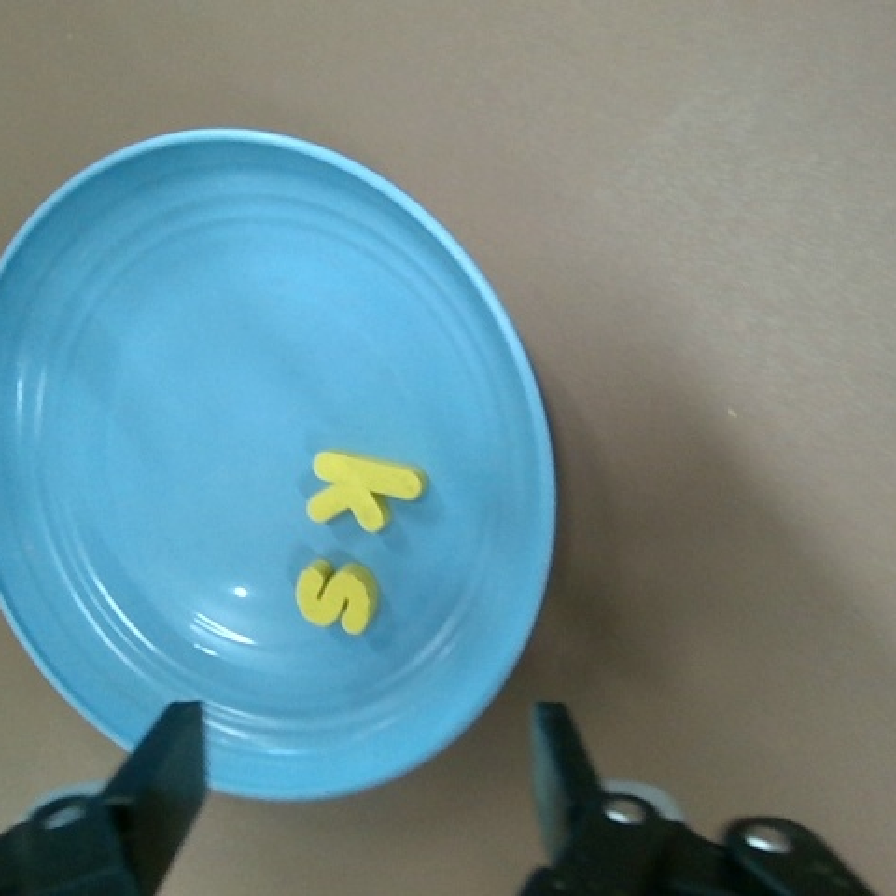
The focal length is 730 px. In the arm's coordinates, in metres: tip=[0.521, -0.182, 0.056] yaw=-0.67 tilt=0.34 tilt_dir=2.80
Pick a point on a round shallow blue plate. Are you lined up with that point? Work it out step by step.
Round shallow blue plate: pixel (230, 307)
Going straight down, the gripper lands at: (432, 635)
Error right in the image ≈ -0.066 m
Error up in the image ≈ 0.096 m
Image right, in the arm's axes = (cos(yaw), sin(yaw)) = (cos(-0.67), sin(-0.67)) = (0.784, -0.621)
Image up, in the arm's axes = (-sin(yaw), cos(yaw)) = (0.621, 0.784)
Move = error right * image right + error up * image up = -0.066 * (0.784, -0.621) + 0.096 * (0.621, 0.784) = (0.008, 0.116) m
Goal = tip + move = (0.521, -0.182) + (0.008, 0.116) = (0.529, -0.066) m
Distance to move = sqrt(0.008^2 + 0.116^2) = 0.116 m
Lined up (within 0.02 m)? 0.116 >= 0.02, so no
